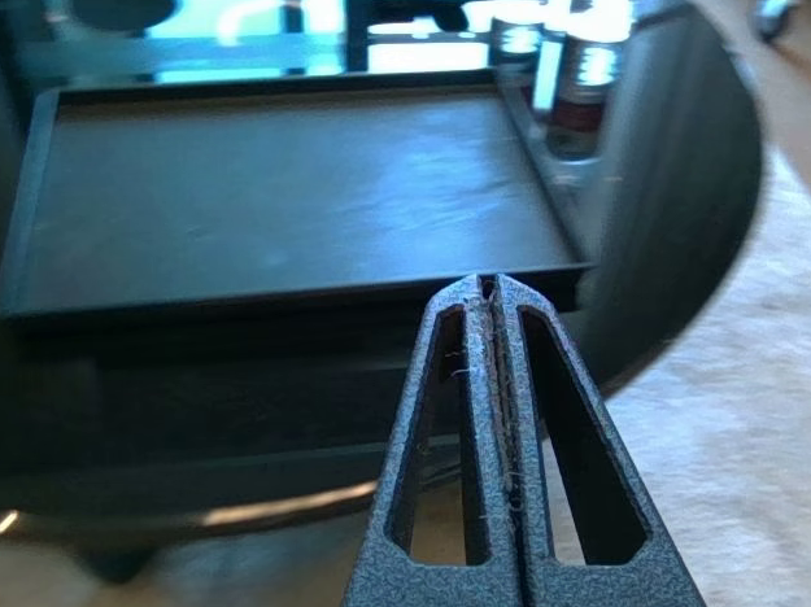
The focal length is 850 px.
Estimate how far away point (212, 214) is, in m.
0.53
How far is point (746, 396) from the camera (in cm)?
105.1
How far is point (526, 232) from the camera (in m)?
0.55
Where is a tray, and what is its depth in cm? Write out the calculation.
Pixel: (278, 193)
Edge pixels: (13, 210), (546, 188)
Size in the image = √((546 − 13)² + (210 − 188)²) = 533 px
Real size ≈ 34.3 cm
Depth = focal length × real size ÷ size in the image = 850 × 34.3 ÷ 533 = 54.7 cm
